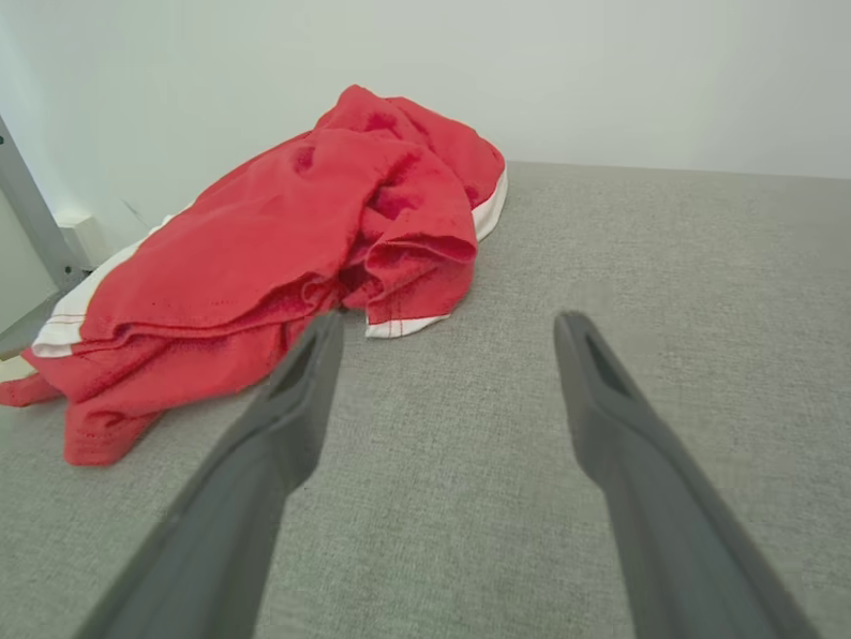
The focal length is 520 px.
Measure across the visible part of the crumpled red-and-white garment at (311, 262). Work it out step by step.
True size: about 30.3 cm
Edges: (64, 438), (486, 139)
Size in the image = sqrt((486 - 64)^2 + (438 - 139)^2) = 517 px
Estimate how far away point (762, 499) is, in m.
0.187
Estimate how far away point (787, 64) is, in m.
0.518
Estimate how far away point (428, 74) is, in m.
0.624
